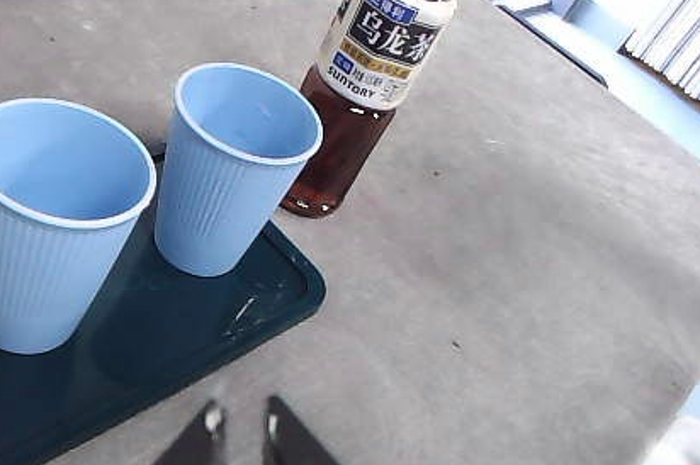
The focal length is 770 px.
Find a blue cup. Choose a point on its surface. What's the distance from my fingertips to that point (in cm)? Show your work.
Where the fingertips would meet: at (252, 422), depth: about 12.3 cm
Blue cup: at (60, 180), depth: about 38.7 cm
Ahead = object depth - fingertip depth = 38.7 - 12.3 = 26.4 cm
Right of the fingertips: about -9.4 cm
Down from the fingertips: about -5.8 cm
Distance = sqrt(ahead^2 + right^2 + down^2) = sqrt(26.4^2 + (-9.4)^2 + (-5.8)^2) = 28.6 cm
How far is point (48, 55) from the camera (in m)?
0.58
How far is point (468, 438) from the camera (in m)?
0.46
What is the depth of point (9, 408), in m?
0.37
